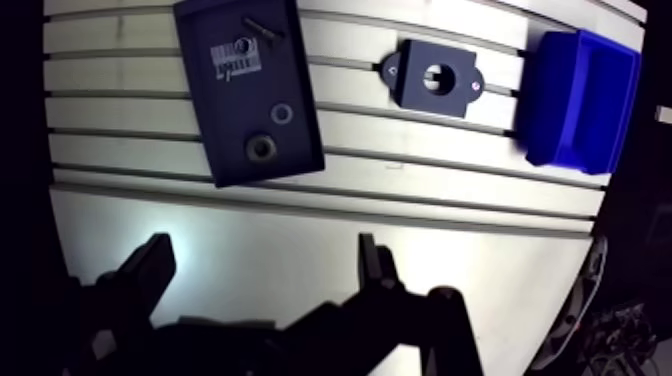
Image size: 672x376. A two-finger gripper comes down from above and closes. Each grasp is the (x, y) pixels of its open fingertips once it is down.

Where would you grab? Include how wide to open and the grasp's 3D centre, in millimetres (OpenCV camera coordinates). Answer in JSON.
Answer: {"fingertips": [[417, 114], [430, 35]], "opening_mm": 90, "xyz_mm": [101, -134, 394]}

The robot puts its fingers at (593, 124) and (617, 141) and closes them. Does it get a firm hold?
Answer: Yes

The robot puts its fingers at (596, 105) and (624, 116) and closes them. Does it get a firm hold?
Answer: Yes

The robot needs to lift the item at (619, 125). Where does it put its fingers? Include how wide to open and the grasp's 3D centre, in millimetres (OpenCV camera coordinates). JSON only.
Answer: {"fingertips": [[591, 51], [595, 29]], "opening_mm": 28, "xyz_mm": [301, -182, 338]}

